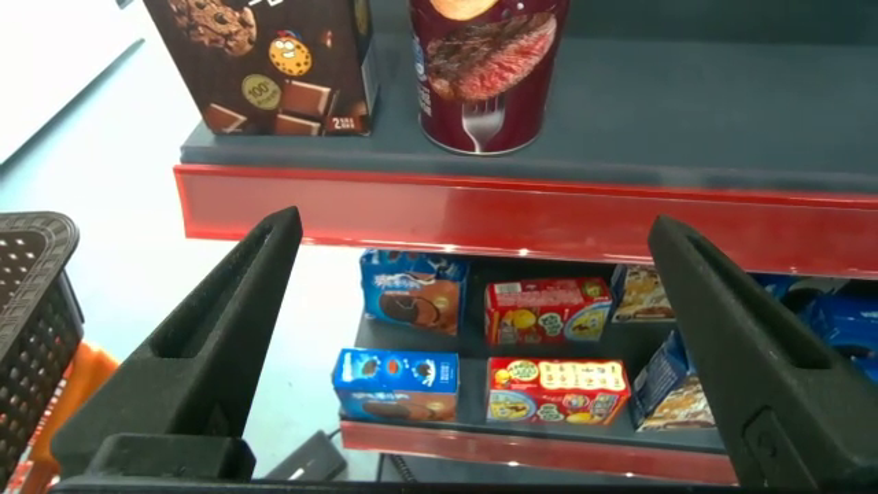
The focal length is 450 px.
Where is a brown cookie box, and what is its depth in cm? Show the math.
Position in the image: (268, 62)
Edge pixels: (177, 67), (362, 67)
Span in the image = 362 - 177 = 185 px
Real span ≈ 8.9 cm
Distance = focal length * real span / span in the image = 450 * 8.9 / 185 = 21.6 cm
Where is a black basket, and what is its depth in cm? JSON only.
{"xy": [34, 330], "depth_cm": 26.6}
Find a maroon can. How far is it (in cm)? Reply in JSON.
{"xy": [487, 69], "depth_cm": 18.9}
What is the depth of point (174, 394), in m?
0.07
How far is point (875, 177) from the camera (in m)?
0.20
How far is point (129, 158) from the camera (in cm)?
166.3
